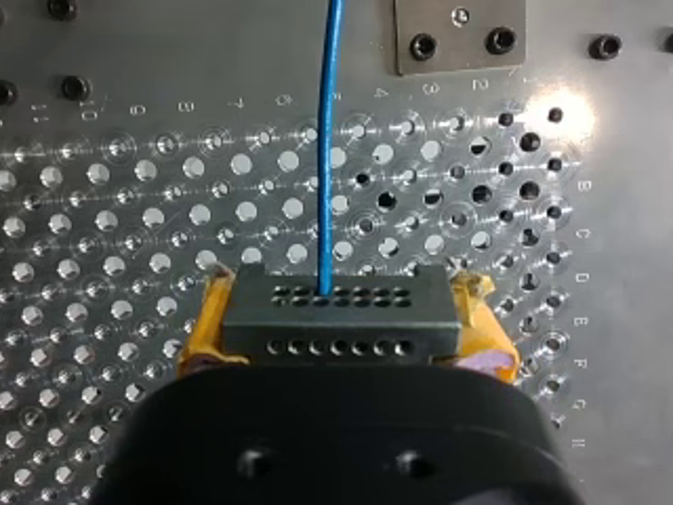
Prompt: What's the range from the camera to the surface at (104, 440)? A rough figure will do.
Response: 299 millimeters

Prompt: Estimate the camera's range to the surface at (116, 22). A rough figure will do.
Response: 257 millimeters

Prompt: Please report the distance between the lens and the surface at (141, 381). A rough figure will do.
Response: 294 millimeters

